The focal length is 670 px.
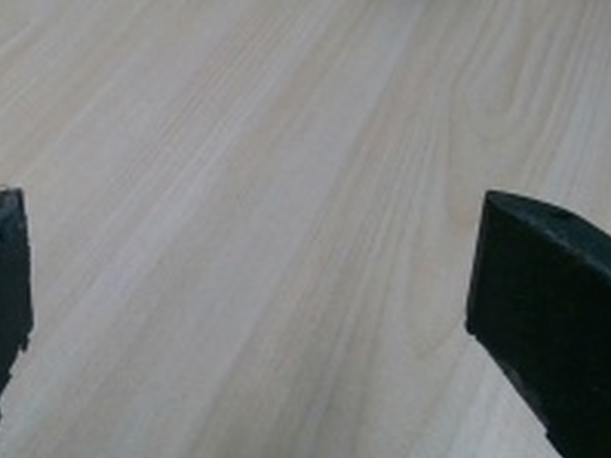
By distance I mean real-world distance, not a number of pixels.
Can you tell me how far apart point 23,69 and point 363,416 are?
0.15 meters

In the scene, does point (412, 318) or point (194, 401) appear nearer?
point (194, 401)

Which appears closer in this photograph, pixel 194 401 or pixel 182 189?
pixel 194 401

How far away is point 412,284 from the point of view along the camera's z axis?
0.595 ft

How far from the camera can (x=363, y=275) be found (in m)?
0.18

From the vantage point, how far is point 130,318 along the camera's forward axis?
162 millimetres

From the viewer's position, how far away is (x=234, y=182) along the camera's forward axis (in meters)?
0.19

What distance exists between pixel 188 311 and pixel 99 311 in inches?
0.87

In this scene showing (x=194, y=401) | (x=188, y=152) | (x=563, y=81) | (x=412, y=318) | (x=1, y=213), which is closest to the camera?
(x=1, y=213)

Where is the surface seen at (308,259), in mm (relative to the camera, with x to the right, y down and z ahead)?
(0, 8, 181)

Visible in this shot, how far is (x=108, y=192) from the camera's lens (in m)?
0.18

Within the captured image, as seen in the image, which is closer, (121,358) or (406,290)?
(121,358)

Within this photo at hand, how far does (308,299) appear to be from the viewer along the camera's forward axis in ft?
0.57

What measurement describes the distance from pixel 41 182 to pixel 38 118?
2.7cm

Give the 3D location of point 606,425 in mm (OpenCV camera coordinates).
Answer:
(33, 22, 82)

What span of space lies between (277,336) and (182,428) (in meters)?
0.03

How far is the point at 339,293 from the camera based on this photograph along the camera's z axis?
6.93 inches

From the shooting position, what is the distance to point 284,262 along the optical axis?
0.587ft

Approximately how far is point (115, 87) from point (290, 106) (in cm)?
5.7

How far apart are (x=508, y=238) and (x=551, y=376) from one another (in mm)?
19

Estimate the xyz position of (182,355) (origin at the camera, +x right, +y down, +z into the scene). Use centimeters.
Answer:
(-3.0, 3.0, 15.9)

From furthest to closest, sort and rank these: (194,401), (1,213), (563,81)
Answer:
(563,81) > (194,401) > (1,213)

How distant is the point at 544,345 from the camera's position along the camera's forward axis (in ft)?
0.30
